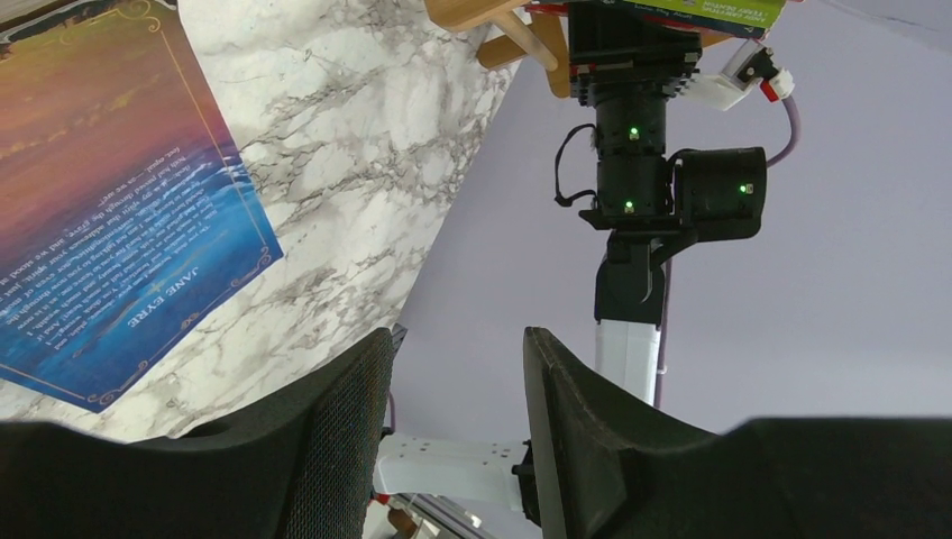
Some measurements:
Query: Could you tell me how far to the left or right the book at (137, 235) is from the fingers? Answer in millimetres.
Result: Close to 162mm to the left.
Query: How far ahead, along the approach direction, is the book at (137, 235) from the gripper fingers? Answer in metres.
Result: 0.088m along the approach axis.
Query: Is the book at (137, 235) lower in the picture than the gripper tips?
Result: No.
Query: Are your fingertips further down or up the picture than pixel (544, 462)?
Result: In the picture, the fingertips appear further up.
